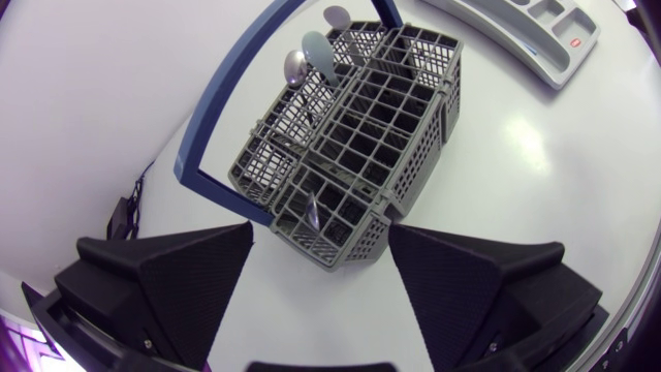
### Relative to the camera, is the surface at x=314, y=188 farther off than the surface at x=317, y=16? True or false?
false

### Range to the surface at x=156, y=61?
43.6 cm

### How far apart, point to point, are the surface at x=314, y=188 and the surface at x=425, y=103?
10.4 cm

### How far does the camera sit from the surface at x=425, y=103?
15.3 cm

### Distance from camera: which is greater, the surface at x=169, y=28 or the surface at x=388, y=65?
the surface at x=169, y=28

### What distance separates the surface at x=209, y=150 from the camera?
47.4 cm

